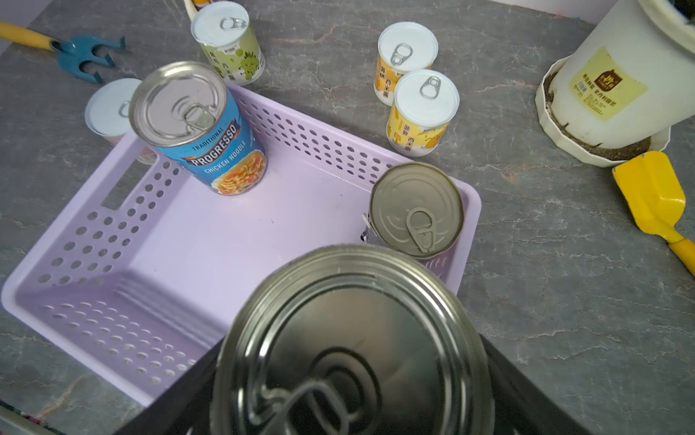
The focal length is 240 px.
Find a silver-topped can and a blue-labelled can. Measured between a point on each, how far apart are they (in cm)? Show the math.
Silver-topped can: pixel (415, 210), depth ~ 18.6 cm
Blue-labelled can: pixel (199, 128), depth ~ 20.5 cm
Difference across the image ~ 18.9 cm
Depth difference = 20.5 - 18.6 = 1.9 cm
Total distance = sqrt(difference across the image**2 + depth difference**2) = sqrt(18.9**2 + 1.9**2) = 19.0 cm
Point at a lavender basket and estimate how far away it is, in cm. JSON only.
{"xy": [188, 245], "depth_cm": 28.7}
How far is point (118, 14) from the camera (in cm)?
40.2
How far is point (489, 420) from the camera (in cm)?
6.7
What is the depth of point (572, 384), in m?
0.25
